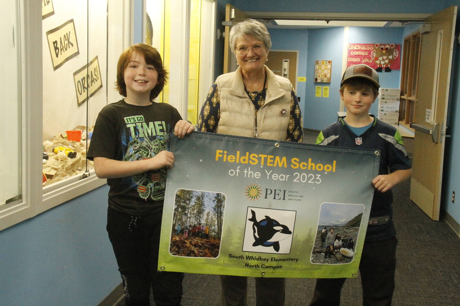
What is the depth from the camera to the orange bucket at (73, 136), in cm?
247.1
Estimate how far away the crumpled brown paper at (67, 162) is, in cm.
216.4
